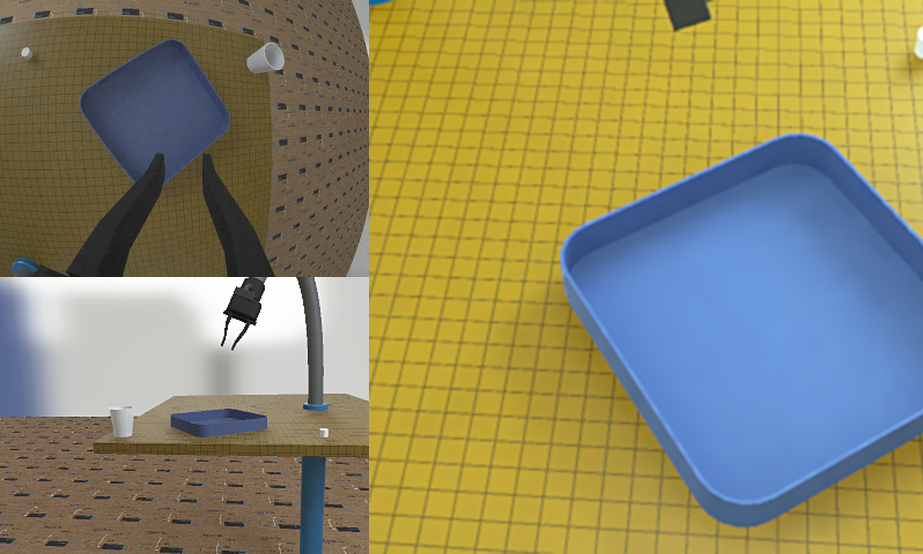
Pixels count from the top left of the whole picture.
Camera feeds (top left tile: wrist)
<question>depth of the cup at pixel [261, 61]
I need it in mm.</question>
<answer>Around 384 mm.</answer>
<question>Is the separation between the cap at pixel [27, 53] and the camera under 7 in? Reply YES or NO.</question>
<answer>NO.</answer>
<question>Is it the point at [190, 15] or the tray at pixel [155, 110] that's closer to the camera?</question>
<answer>The tray at pixel [155, 110].</answer>
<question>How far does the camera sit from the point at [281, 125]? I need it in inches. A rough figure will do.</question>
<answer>Around 56 in.</answer>
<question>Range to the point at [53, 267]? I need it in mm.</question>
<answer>Around 303 mm.</answer>
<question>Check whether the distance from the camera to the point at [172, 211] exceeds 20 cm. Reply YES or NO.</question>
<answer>YES.</answer>
